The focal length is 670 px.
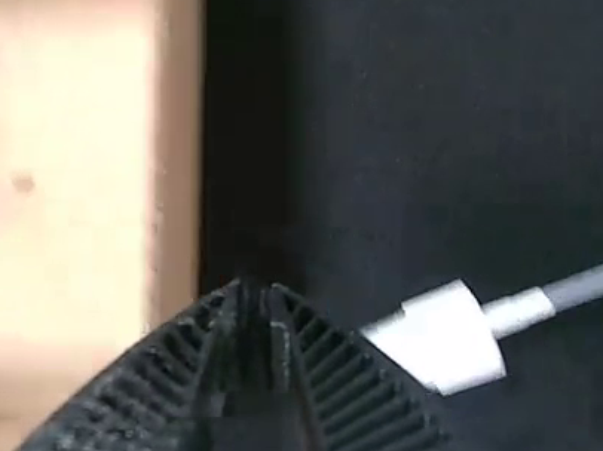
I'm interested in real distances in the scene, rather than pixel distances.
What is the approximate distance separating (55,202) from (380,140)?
0.317ft

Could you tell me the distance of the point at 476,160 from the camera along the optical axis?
0.189m

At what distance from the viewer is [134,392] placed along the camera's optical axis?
0.103m

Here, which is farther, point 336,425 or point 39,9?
point 39,9

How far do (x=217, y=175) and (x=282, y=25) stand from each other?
49 mm

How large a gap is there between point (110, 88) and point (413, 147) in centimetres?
9.1

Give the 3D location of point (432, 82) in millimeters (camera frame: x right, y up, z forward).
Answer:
(38, 41, 193)

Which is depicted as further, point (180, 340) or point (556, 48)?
point (556, 48)

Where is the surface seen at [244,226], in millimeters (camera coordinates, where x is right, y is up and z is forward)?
(-16, 0, 194)

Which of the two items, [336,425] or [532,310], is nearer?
[336,425]

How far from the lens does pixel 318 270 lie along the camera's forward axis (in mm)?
191

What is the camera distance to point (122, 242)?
19.5 cm

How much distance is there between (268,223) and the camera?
193 mm

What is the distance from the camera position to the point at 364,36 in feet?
0.643

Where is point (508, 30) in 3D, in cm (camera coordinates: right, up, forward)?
(5.9, 5.6, 19.2)

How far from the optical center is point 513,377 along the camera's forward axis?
18.3 centimetres

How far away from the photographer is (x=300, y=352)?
0.114m

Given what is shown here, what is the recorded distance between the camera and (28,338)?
0.195 m

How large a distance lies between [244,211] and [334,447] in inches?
4.27

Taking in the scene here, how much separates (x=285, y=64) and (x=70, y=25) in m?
0.066
